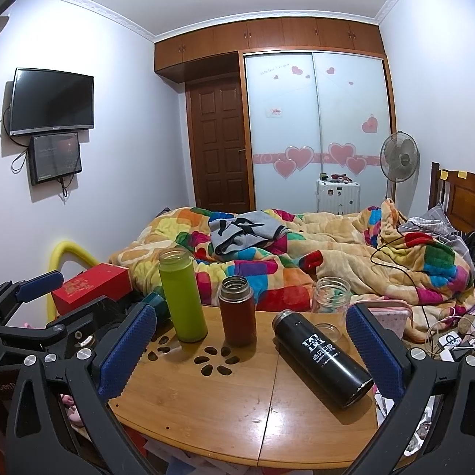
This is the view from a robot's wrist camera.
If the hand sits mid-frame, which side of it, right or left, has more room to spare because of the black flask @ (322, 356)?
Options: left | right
left
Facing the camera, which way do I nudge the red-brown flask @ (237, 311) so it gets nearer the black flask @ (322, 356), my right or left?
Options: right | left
left
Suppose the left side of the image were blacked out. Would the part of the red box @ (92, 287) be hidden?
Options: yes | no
yes
